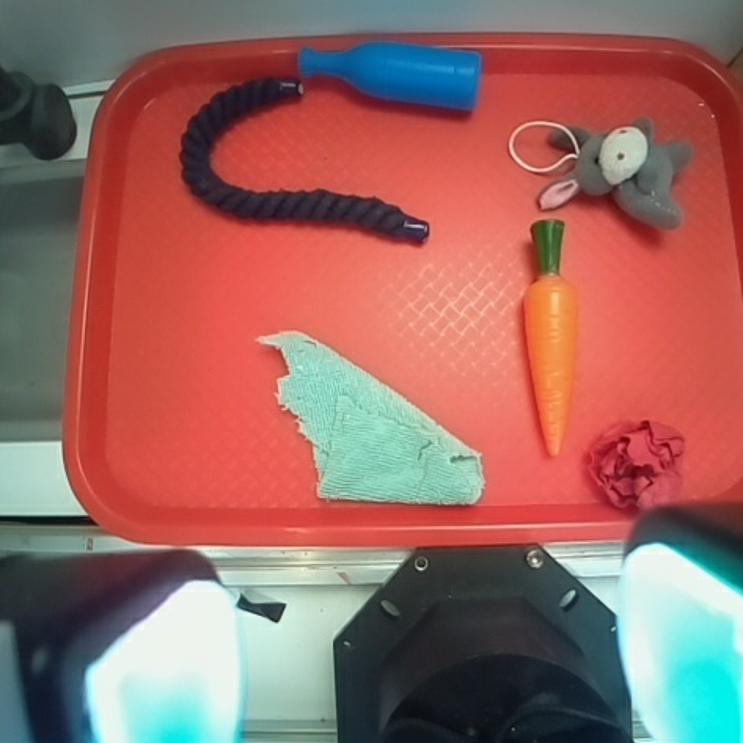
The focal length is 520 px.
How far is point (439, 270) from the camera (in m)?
0.300
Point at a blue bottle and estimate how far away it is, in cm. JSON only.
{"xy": [398, 73], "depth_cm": 29.3}
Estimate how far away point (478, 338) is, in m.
0.296
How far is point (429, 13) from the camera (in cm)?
29.7
